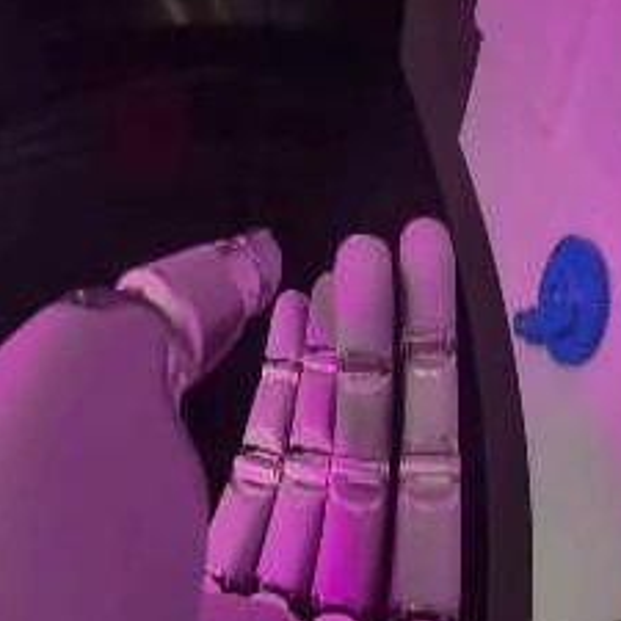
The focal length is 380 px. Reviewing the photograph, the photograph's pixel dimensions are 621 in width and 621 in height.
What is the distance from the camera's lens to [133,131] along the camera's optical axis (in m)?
0.94

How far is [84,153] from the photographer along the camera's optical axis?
3.034 feet

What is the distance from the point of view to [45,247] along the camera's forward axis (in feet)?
2.53

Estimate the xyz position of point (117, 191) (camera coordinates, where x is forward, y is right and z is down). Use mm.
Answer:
(837, -466, -254)

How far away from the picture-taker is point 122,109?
0.99 metres

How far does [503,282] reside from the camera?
0.32 metres

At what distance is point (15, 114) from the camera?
1107 millimetres

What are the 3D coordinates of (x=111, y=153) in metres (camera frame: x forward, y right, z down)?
(0.908, -0.524, -0.371)

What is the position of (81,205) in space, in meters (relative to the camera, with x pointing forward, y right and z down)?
(0.825, -0.570, -0.237)

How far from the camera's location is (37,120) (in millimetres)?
1054

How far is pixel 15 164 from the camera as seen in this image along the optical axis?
37.39 inches

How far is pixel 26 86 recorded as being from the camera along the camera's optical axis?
1.04 meters
